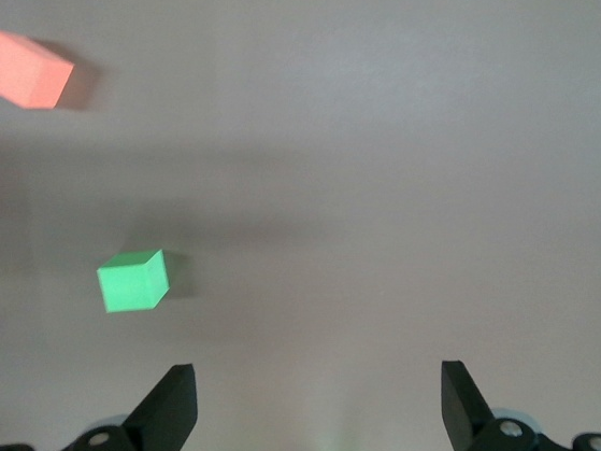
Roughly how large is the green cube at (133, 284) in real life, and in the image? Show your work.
Actual size ≈ 8.0 cm
Opposite edges: (131, 252), (135, 310)
Size in pixels = √((135 − 131)² + (310 − 252)²) = 58 px
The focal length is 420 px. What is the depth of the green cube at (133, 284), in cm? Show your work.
Depth = focal length × actual size / size in pixels = 420 × 8.0 / 58 = 57.9 cm
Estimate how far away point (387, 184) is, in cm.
58.5
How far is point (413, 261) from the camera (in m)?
0.618
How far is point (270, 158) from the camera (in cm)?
56.2
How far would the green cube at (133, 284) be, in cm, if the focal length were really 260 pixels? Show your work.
Depth = focal length × actual size / size in pixels = 260 × 8.0 / 58 = 35.9 cm
